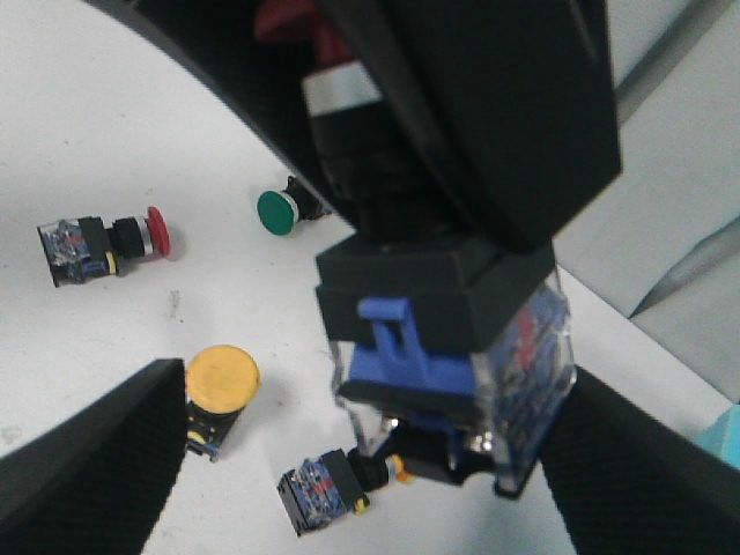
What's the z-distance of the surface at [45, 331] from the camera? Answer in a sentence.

The range from the camera to the surface at [45, 331] is 372 millimeters.

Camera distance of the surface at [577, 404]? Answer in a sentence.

The estimated depth of the surface at [577, 404] from the camera is 100 millimeters.

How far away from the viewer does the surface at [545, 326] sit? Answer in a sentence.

The camera is separated from the surface at [545, 326] by 81 millimeters.

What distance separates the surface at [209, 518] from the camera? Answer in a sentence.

Along the camera's viewing axis, the surface at [209, 518] is 333 millimeters out.

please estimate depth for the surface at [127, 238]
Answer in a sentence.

In camera coordinates, the surface at [127, 238] has a depth of 400 millimeters.

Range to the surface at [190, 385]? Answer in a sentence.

The surface at [190, 385] has a depth from the camera of 295 millimeters.

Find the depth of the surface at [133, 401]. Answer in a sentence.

In this image, the depth of the surface at [133, 401] is roughly 92 millimeters.

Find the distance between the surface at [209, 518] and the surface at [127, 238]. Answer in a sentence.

The distance separating the surface at [209, 518] and the surface at [127, 238] is roughly 194 millimeters.

